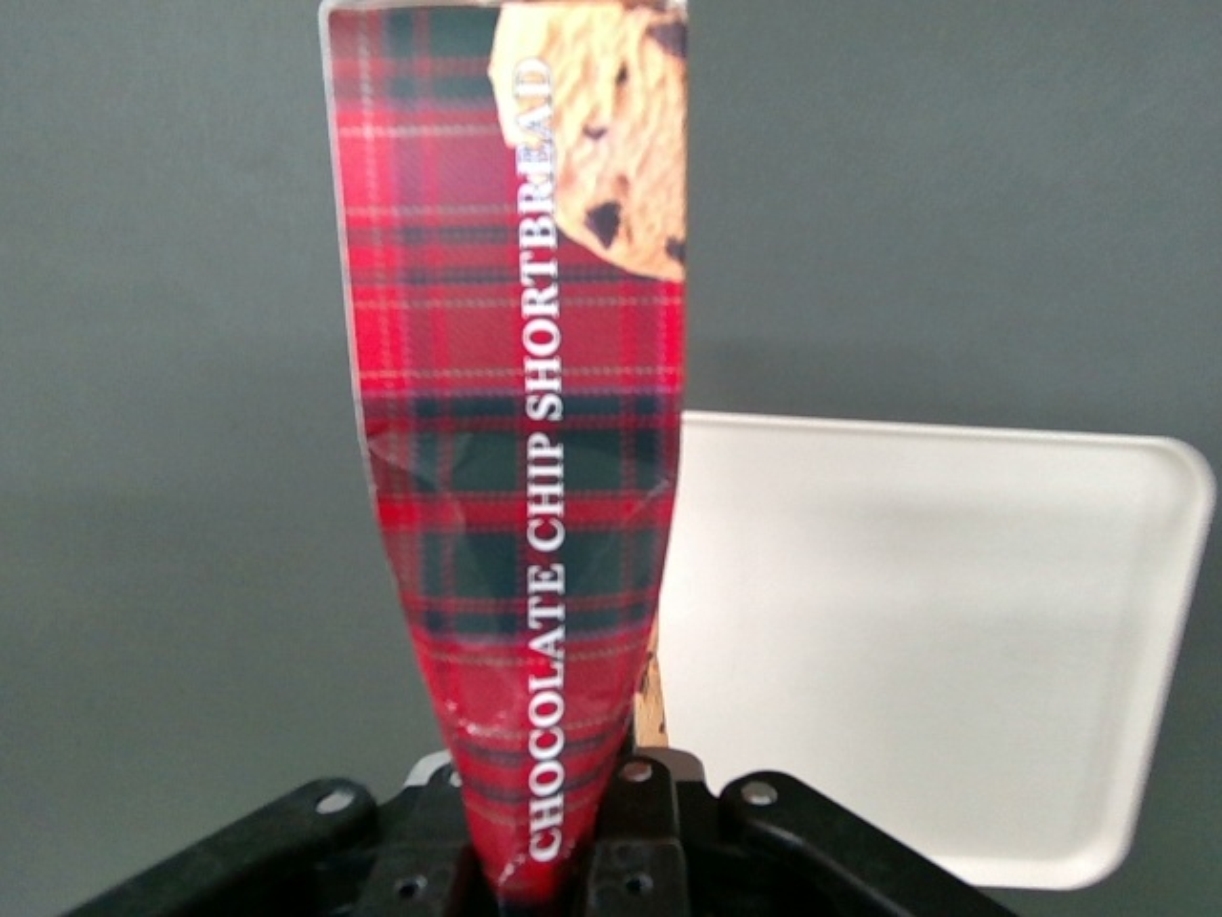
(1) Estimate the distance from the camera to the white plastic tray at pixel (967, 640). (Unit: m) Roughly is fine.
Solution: ~0.41 meters
